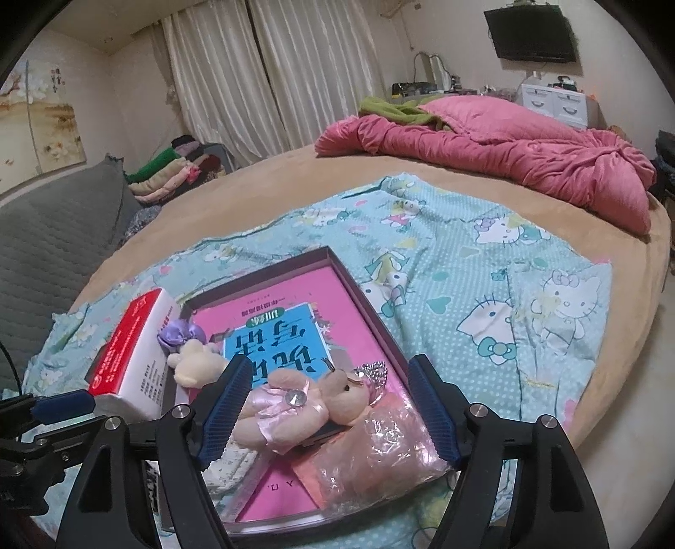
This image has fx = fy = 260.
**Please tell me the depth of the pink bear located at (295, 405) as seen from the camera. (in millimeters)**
about 168 millimeters

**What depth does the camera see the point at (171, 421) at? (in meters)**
about 0.064 meters

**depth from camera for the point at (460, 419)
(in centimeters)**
about 6.8 centimeters

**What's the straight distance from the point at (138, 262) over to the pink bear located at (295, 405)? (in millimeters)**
about 790 millimeters

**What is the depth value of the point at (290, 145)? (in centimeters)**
about 251.0 centimeters

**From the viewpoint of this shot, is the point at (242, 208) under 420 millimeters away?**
no

